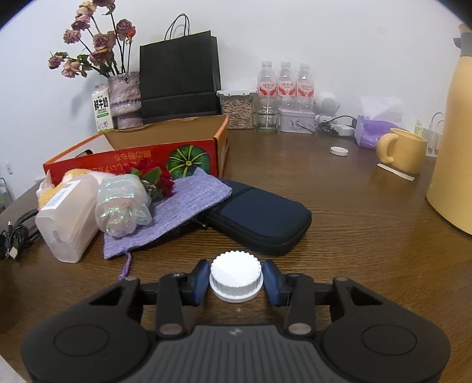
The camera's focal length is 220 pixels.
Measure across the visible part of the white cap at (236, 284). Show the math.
Physical size ~ 3.6 cm
Edge pixels: (236, 250), (236, 303)
Size in the image = 303 - 250 = 53 px
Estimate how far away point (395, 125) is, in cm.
44.8
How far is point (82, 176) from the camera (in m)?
0.205
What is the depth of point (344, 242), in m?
0.198
